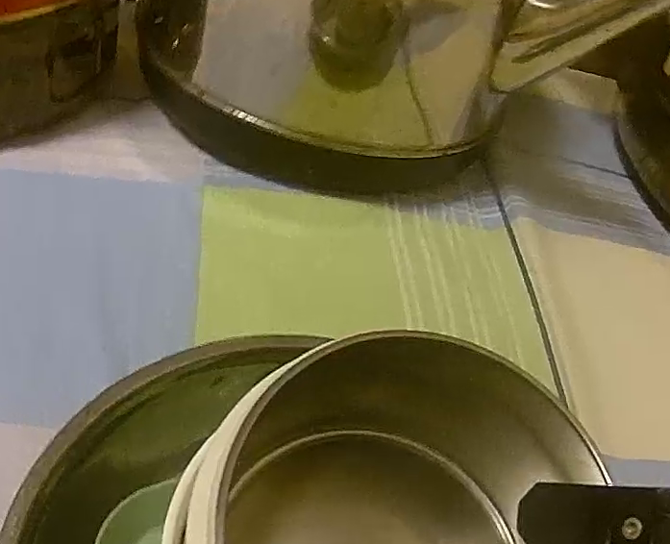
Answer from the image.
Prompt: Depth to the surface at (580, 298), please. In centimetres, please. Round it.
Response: 38 centimetres.

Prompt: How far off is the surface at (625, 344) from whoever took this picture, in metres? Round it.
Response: 0.37 metres.

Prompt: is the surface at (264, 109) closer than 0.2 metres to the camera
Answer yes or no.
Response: No.

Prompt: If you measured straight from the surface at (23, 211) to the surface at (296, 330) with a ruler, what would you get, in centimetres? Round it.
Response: 15 centimetres.

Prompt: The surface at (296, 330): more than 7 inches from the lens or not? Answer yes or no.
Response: Yes.

